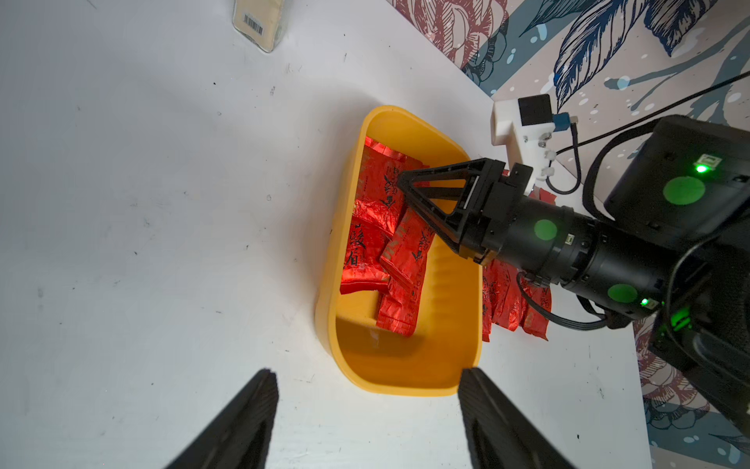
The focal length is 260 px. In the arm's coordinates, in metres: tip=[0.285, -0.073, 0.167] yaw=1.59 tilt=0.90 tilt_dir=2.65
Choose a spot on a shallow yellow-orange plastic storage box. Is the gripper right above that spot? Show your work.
Shallow yellow-orange plastic storage box: at (451, 290)
Where the gripper would land: (274, 340)
Error right in the picture: about 0.180 m
Error up in the picture: about 0.043 m
Picture right, in the arm's axes = (cos(yaw), sin(yaw)) = (cos(1.59), sin(1.59)) = (-0.019, 1.000)
Picture up, in the arm's axes = (-sin(yaw), cos(yaw)) = (-1.000, -0.019)
Move = error right * picture right + error up * picture up = 0.180 * (-0.019, 1.000) + 0.043 * (-1.000, -0.019) = (-0.046, 0.179) m
New position = tip + move = (0.285, -0.073) + (-0.046, 0.179) = (0.239, 0.106) m
Distance to move = sqrt((-0.046)^2 + 0.179^2) = 0.185 m
Lined up (within 0.02 m)? 0.185 >= 0.02, so no
